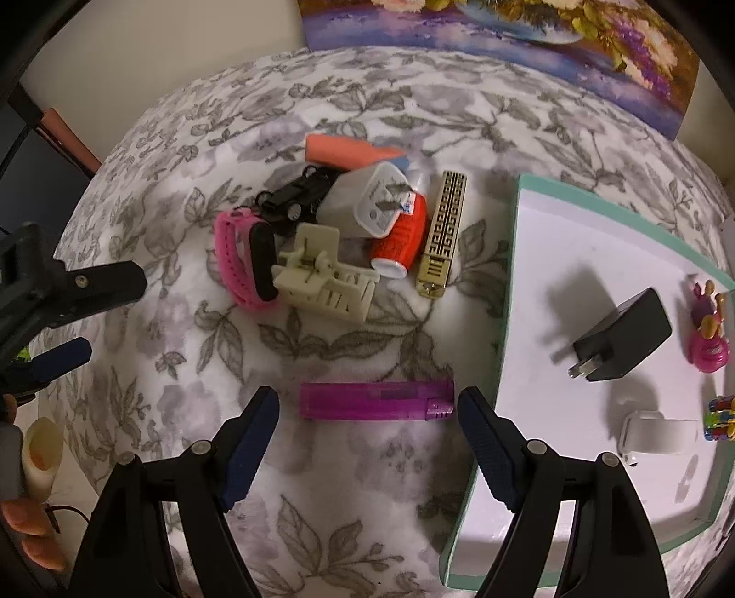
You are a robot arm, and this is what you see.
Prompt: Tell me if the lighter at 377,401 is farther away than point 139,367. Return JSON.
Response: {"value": false}

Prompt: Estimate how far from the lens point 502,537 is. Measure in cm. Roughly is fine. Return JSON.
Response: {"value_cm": 11}

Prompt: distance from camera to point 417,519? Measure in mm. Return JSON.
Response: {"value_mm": 123}

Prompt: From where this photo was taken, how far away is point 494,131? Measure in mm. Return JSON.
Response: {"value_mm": 184}

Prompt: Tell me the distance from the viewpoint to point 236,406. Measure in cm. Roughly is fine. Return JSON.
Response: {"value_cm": 16}

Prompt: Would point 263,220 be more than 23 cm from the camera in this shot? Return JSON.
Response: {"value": false}

